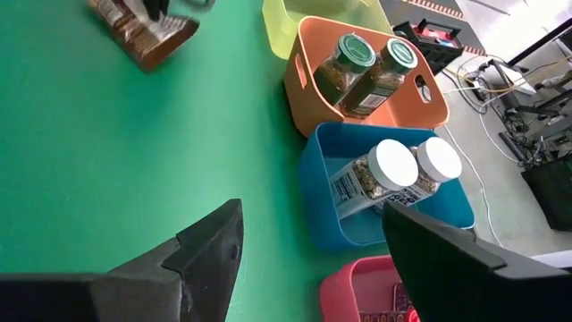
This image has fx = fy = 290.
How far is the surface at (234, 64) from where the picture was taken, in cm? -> Maybe 37.3 cm.
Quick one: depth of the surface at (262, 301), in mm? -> Around 259 mm.
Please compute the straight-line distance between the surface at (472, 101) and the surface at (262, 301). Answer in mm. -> That's roughly 2750 mm.
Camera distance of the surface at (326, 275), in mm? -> Looks like 295 mm.
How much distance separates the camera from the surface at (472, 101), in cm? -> 242.2 cm from the camera.
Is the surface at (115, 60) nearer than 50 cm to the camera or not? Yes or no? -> yes
